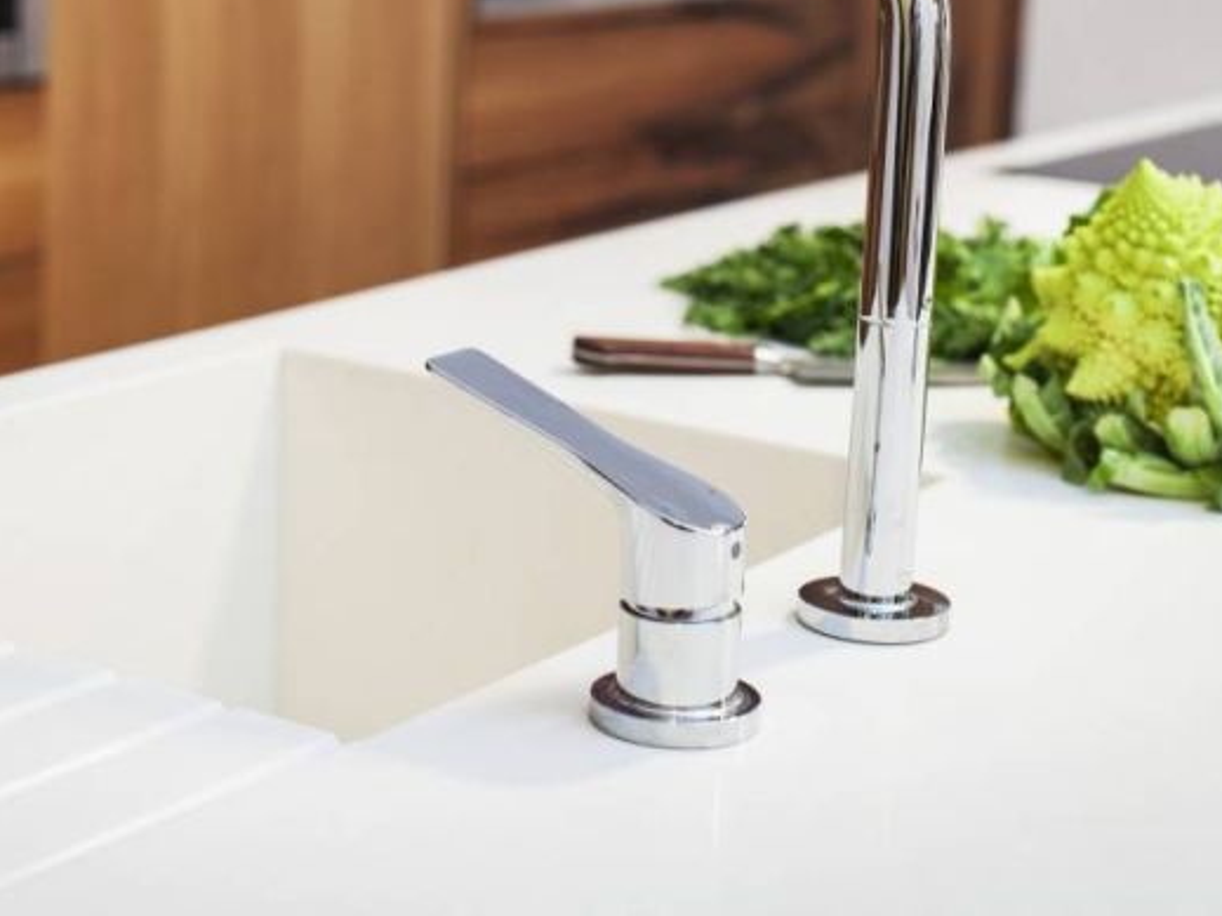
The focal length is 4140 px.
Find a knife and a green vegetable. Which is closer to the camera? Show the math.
Knife: at (733, 361), depth: about 187.9 cm
Green vegetable: at (1187, 342), depth: about 166.1 cm
Depths: 166.1 < 187.9
Closer: green vegetable
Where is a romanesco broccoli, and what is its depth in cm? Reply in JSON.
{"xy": [1145, 295], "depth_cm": 167.9}
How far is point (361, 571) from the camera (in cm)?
188.3
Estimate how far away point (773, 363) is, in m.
1.88
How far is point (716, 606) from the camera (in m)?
1.40
